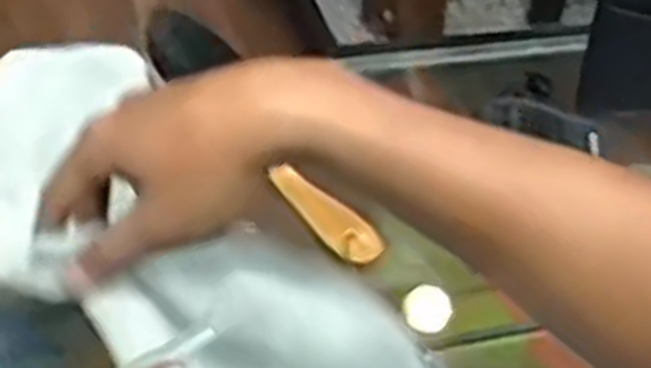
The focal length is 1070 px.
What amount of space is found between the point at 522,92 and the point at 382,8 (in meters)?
2.117

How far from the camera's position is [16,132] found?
0.658 meters

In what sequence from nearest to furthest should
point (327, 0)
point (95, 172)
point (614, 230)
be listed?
point (614, 230) < point (95, 172) < point (327, 0)

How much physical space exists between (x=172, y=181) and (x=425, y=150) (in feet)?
0.354

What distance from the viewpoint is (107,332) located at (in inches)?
19.57

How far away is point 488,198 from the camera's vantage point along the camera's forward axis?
0.433m

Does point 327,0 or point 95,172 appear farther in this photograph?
point 327,0

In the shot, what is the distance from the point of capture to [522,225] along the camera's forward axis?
0.433 meters

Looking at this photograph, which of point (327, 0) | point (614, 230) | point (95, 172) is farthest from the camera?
point (327, 0)

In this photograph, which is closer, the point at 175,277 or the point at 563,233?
the point at 563,233

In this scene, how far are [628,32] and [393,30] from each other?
6.933 feet

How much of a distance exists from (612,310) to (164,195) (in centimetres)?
19.3

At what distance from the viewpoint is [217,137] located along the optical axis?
44.5cm

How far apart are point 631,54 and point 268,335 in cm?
34.5

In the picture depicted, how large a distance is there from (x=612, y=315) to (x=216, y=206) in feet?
0.562

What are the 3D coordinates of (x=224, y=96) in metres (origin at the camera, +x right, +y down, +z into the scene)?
(-0.041, -0.035, 0.442)

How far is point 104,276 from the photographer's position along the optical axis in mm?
486

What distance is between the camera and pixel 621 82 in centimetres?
72.3

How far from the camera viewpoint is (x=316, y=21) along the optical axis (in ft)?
9.709

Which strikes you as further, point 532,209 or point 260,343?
point 260,343

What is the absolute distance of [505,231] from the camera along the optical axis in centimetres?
43.6

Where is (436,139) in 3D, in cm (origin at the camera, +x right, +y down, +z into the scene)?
(4.5, -1.8, 43.5)

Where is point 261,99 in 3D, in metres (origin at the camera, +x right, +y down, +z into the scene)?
(-0.025, -0.034, 0.437)
